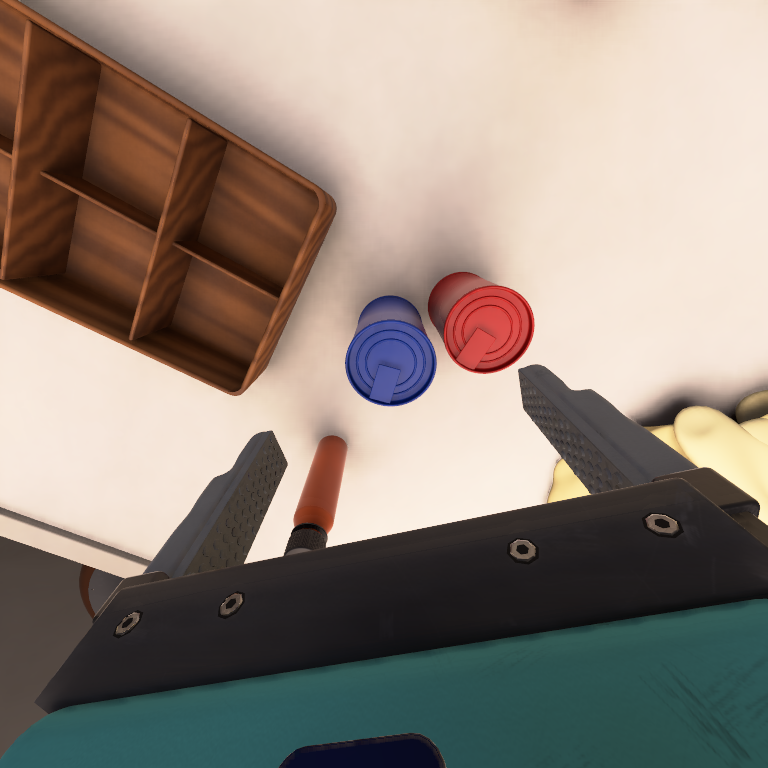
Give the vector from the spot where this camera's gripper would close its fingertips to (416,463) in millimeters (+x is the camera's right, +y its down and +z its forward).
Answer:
(28, 66, 196)

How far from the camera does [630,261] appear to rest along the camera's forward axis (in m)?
0.27

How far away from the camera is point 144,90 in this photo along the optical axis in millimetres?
224

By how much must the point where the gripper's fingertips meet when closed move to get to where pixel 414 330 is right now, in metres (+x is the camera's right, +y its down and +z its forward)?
(0.013, -0.047, 0.048)

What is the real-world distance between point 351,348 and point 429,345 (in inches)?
1.84

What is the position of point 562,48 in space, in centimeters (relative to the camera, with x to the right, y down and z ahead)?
(11.5, -21.7, 21.8)

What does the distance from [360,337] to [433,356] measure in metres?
0.04

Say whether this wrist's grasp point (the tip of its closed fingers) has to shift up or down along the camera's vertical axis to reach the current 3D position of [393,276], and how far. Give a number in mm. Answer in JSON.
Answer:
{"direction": "up", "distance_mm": 103}

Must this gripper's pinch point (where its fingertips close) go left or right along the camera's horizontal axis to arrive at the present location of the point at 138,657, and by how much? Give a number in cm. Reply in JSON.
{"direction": "left", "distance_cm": 4.5}

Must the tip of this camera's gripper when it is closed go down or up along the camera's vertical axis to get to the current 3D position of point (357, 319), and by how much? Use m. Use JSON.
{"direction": "up", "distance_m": 0.071}

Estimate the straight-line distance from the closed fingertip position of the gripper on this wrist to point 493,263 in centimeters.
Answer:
18.3

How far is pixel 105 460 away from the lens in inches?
13.79

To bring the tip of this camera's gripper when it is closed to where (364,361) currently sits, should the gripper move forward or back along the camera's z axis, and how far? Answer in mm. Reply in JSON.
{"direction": "forward", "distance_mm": 56}

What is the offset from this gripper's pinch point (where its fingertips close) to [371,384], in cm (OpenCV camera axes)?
(-1.3, -1.6, 6.2)

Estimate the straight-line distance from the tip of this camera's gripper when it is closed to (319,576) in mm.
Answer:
96

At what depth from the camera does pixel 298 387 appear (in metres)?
0.32

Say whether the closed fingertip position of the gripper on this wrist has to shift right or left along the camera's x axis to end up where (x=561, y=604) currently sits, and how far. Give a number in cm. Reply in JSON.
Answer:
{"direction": "right", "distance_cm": 1.9}

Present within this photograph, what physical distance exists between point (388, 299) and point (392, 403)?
9.3 cm

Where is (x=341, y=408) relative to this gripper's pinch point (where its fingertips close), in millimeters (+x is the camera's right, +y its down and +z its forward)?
(-46, 8, 171)

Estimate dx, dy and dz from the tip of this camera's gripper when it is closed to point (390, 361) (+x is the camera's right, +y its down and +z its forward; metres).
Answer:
(-0.001, -0.030, 0.056)
